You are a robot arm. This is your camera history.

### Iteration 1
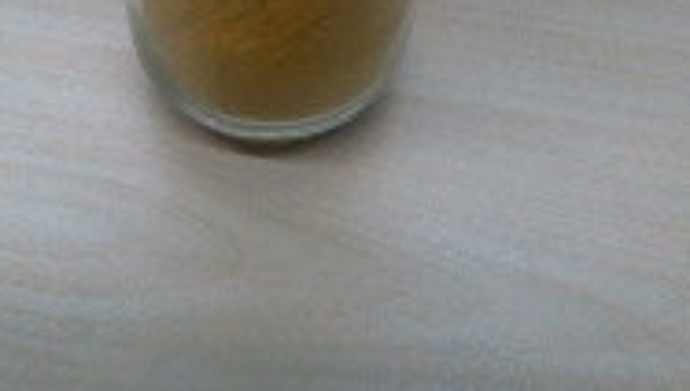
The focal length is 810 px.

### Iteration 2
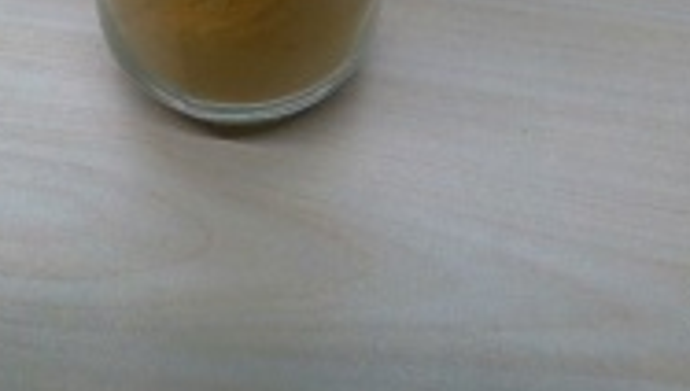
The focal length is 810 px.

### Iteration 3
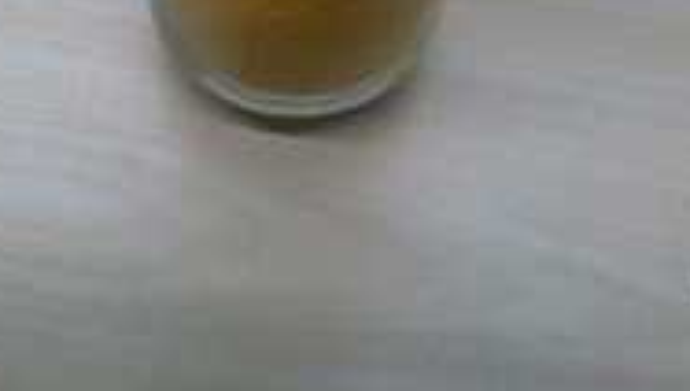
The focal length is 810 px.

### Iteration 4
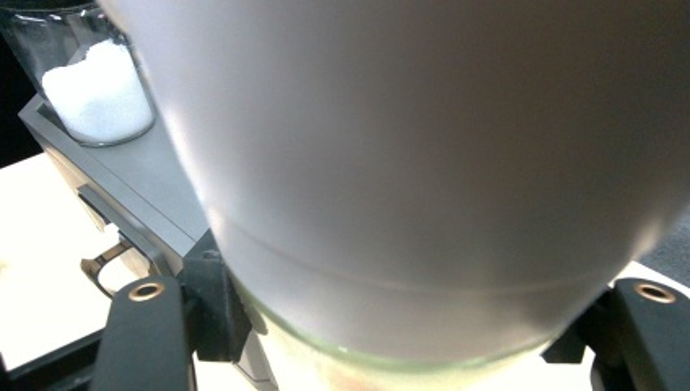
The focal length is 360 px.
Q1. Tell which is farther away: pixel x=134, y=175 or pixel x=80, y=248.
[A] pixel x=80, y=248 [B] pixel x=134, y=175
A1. A

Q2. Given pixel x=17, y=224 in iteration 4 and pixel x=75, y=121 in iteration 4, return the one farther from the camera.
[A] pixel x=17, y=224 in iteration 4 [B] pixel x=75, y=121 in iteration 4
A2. A

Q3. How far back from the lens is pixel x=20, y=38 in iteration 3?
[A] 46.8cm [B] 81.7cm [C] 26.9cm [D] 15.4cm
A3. D

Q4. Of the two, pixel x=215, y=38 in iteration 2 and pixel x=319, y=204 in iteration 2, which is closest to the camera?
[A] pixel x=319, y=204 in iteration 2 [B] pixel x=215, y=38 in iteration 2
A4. B

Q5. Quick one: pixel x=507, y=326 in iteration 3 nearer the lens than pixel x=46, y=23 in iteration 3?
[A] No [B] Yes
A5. B

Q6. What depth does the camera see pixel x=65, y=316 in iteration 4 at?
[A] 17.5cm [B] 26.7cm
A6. B

